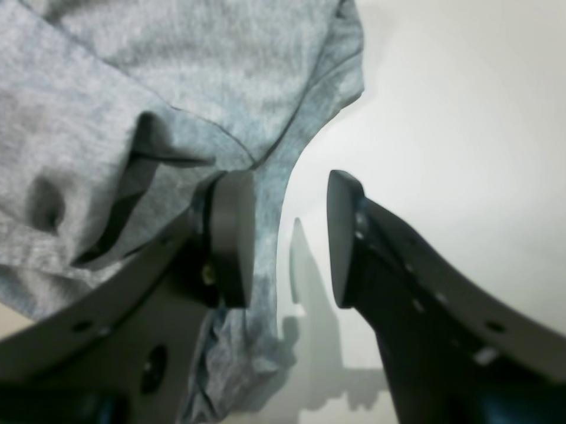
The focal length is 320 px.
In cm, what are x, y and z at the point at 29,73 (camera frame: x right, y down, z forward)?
(-10.5, -5.7, 14.1)

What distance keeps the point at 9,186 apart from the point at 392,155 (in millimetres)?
182

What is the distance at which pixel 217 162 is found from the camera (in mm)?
148

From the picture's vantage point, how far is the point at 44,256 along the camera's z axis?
0.147 m

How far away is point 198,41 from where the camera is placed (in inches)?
6.31

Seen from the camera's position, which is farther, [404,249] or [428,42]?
[428,42]

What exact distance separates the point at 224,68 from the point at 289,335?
0.482 ft

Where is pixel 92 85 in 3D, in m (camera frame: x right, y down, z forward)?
(-0.079, -0.053, 0.141)

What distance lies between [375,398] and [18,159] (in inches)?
8.56

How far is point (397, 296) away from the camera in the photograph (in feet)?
0.231

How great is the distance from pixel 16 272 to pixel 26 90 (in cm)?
8.1

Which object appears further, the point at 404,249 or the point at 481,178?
the point at 481,178

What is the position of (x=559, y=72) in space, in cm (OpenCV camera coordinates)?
(17.0, -8.5, 18.4)

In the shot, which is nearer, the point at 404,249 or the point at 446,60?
the point at 404,249

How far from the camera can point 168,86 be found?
15.2 cm

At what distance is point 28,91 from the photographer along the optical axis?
13.9 centimetres

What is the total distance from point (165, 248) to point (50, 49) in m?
0.122

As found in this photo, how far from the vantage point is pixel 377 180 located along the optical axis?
0.602ft

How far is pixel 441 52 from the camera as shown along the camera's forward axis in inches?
7.13

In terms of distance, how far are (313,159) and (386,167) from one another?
0.140 feet

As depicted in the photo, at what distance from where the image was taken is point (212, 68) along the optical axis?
0.516 ft
